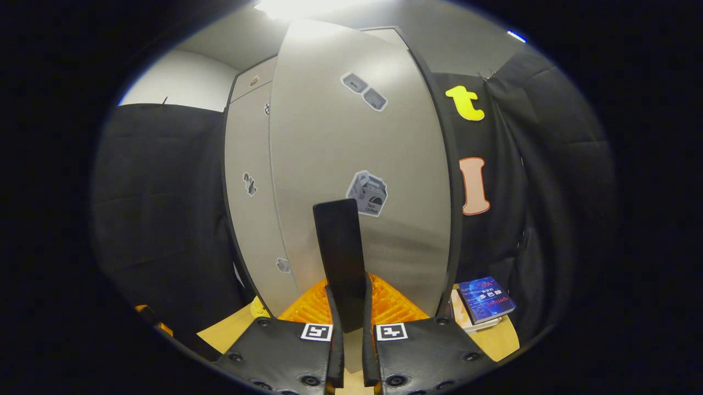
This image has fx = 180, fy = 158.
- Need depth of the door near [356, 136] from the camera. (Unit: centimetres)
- 13.9cm
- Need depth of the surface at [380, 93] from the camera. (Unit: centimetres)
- 13.1cm
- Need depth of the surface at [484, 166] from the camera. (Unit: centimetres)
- 48.6cm
